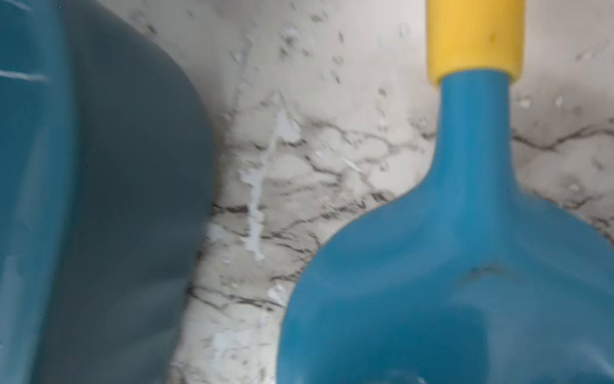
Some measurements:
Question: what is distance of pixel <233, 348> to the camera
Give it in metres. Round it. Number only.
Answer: 0.14

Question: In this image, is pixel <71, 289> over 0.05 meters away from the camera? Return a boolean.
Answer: True

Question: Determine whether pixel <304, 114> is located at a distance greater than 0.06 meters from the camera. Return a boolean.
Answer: True

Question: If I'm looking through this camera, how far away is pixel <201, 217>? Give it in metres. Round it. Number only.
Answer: 0.14

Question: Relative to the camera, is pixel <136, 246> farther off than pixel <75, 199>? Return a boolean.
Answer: True

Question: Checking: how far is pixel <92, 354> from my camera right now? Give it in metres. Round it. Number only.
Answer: 0.10

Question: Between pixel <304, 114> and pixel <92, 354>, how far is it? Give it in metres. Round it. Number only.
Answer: 0.08

